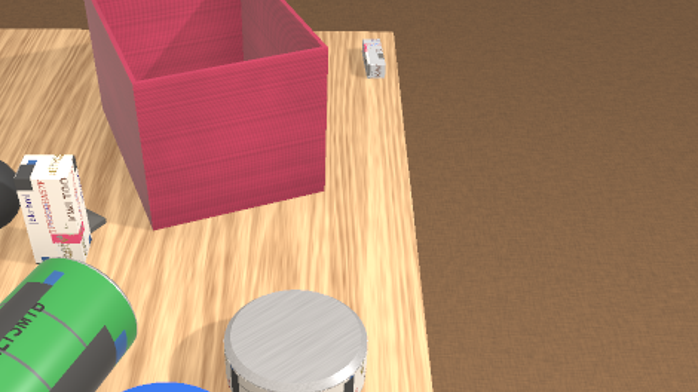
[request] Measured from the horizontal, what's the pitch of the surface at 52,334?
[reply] 32°
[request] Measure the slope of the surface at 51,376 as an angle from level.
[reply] 54°
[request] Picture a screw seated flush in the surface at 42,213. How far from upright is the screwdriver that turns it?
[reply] 90°
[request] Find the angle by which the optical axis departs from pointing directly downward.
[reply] 54°
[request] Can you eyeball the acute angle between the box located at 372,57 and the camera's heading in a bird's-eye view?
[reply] 6°
